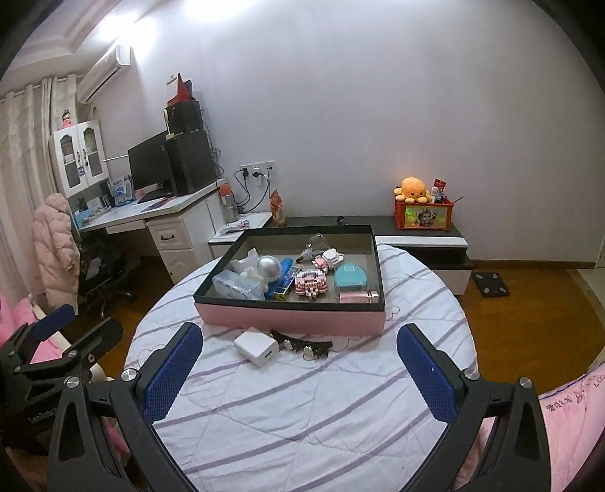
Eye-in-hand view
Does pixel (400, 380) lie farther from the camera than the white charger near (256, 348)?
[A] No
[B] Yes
[A]

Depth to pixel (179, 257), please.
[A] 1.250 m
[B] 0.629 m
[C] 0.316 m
[A]

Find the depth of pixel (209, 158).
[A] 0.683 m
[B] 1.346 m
[B]

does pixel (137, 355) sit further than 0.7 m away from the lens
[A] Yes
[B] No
[B]

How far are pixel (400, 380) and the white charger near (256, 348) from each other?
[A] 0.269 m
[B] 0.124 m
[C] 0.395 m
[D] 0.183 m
[D]

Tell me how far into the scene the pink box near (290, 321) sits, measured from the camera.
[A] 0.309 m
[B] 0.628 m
[A]

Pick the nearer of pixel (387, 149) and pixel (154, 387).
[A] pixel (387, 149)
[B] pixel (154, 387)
[B]

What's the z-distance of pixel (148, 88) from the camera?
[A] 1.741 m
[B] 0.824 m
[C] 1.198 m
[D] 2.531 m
[C]

